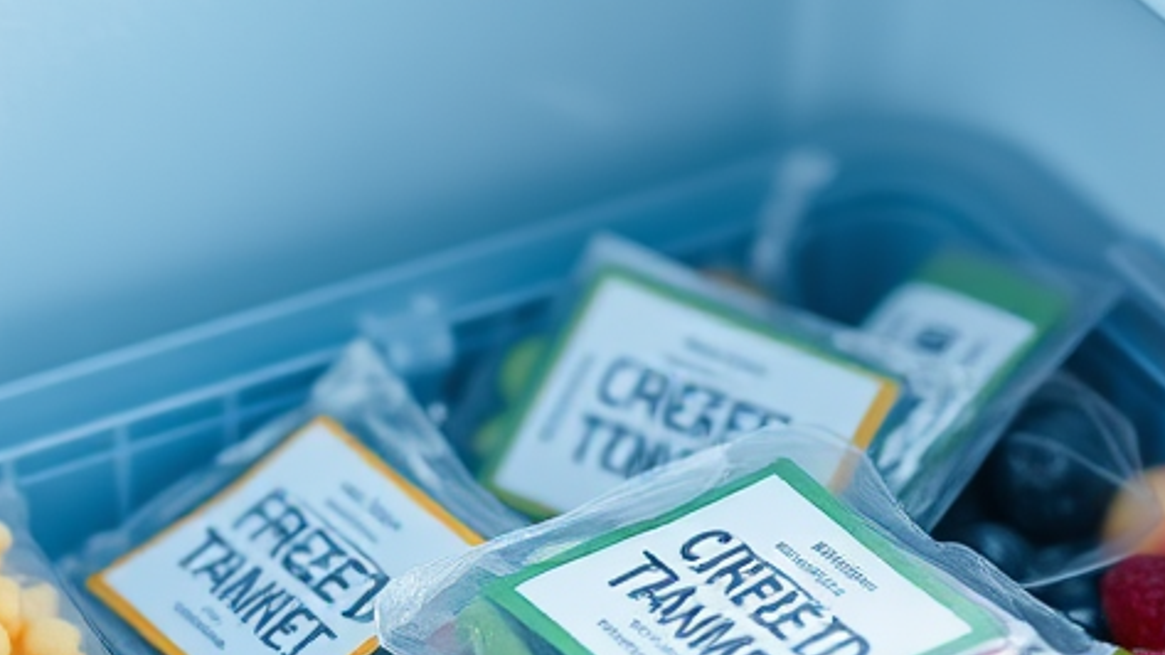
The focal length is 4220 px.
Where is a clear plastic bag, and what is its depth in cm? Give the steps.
Position in the image: (735, 646)
Endpoints: (395, 651), (1092, 641)
Apparent span = sqrt((1092 - 395)^2 + (651 - 641)^2) = 697 px
Actual span: about 10.2 cm
Depth = focal length * actual span / apparent span = 4220 * 10.2 / 697 = 61.8 cm
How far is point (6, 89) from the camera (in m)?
0.670
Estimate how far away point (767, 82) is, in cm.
75.2
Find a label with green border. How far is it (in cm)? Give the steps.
Position in the image: (745, 616)
Endpoints: (501, 606), (986, 611)
Apparent span = sqrt((986 - 501)^2 + (611 - 606)^2) = 485 px
Actual span: about 7.1 cm
Depth = focal length * actual span / apparent span = 4220 * 7.1 / 485 = 61.8 cm
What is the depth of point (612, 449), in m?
0.695
